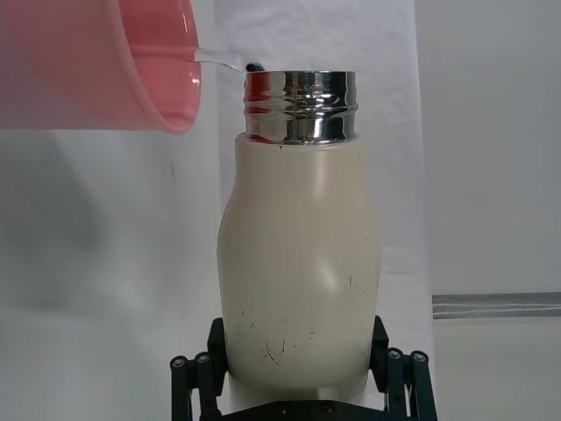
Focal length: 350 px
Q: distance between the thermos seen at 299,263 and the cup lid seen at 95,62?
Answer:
84 millimetres
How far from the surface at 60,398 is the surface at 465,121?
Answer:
825 millimetres
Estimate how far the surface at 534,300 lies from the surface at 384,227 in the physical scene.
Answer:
485 millimetres
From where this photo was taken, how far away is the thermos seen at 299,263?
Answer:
117 millimetres
